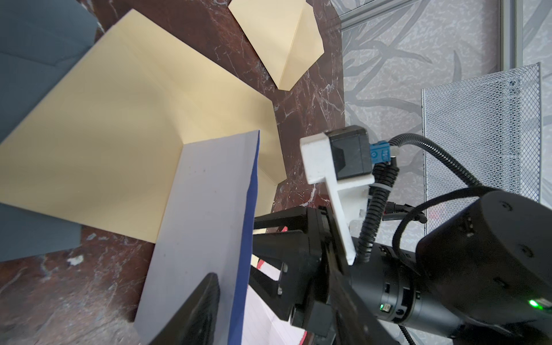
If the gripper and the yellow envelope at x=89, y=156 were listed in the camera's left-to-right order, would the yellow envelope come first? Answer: Yes
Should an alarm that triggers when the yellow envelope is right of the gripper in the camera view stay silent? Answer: Yes
